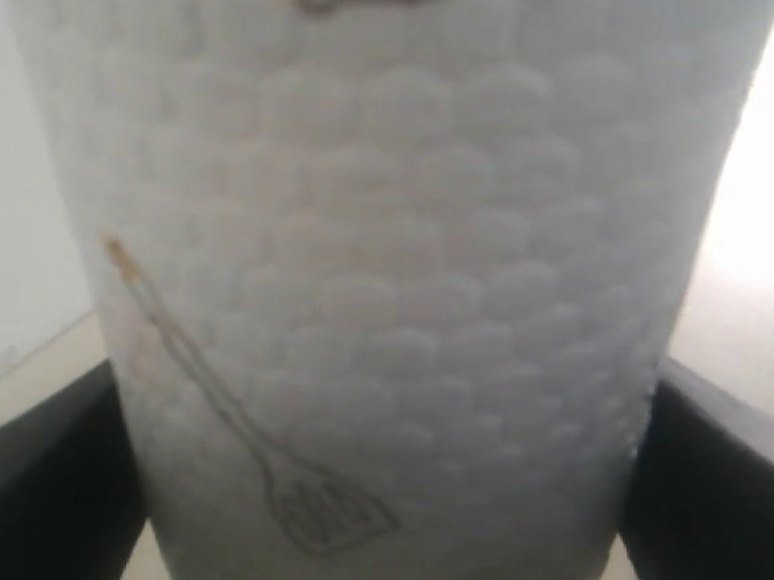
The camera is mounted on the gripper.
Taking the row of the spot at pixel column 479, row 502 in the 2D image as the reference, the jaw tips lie above it.
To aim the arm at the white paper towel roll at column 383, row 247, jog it 0.00 meters to the left and 0.05 meters up.
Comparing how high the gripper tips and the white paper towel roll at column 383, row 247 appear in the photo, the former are lower.
